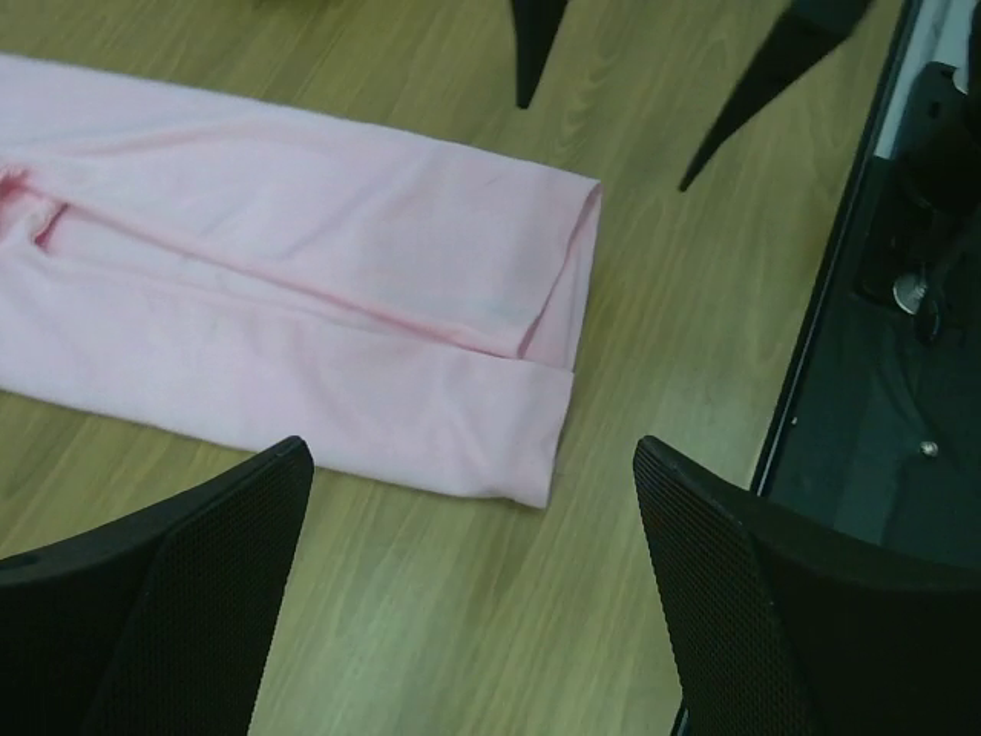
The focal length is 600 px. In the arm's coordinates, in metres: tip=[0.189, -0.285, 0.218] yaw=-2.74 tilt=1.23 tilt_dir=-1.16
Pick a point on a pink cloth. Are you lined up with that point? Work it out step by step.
Pink cloth: pixel (233, 272)
Going straight down, the gripper lands at: (495, 532)
Gap right in the image ~ -0.171 m
Gap up in the image ~ 0.164 m
Image right, in the arm's axes = (cos(yaw), sin(yaw)) = (cos(-2.74), sin(-2.74)) = (-0.920, -0.391)
Image up, in the arm's axes = (-sin(yaw), cos(yaw)) = (0.391, -0.920)
Move = gap right * image right + gap up * image up = -0.171 * (-0.920, -0.391) + 0.164 * (0.391, -0.920) = (0.221, -0.084) m
Goal = tip + move = (0.189, -0.285) + (0.221, -0.084) = (0.410, -0.369) m
Length of the move = sqrt(0.221**2 + (-0.084)**2) = 0.236 m
Lined up (within 0.02 m)? 0.236 >= 0.02, so no
